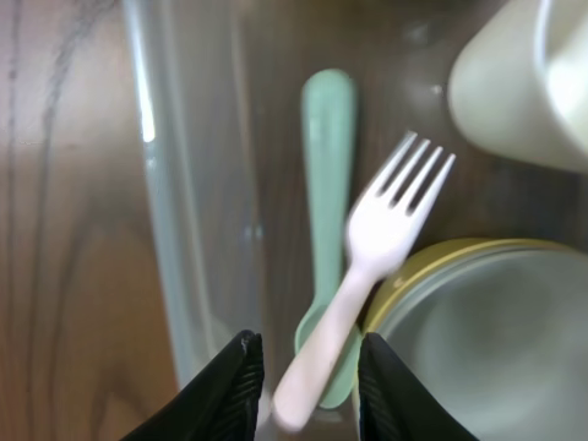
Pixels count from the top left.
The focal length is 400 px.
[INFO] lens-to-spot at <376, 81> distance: 18.4 cm
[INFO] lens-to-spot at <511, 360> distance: 18.1 cm
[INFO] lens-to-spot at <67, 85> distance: 18.5 cm
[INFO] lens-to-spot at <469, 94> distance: 15.3 cm
